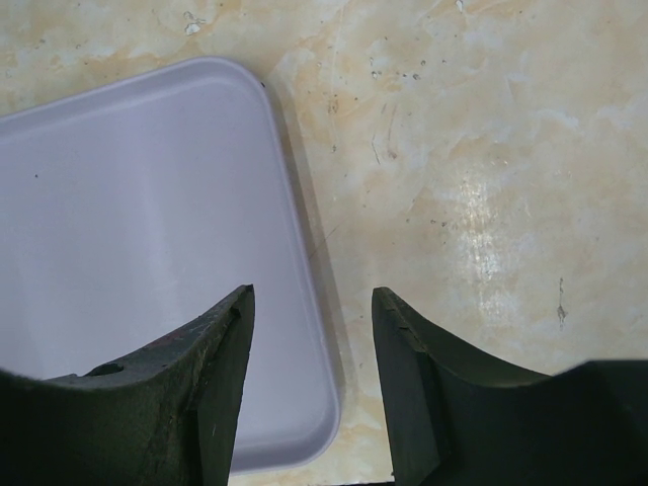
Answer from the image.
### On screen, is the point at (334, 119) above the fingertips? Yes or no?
Yes.

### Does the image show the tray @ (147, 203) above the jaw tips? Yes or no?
Yes.

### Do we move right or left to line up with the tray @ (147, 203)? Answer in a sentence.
With the gripper as reference, the tray sits to the left.

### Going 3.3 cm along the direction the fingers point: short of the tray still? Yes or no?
yes

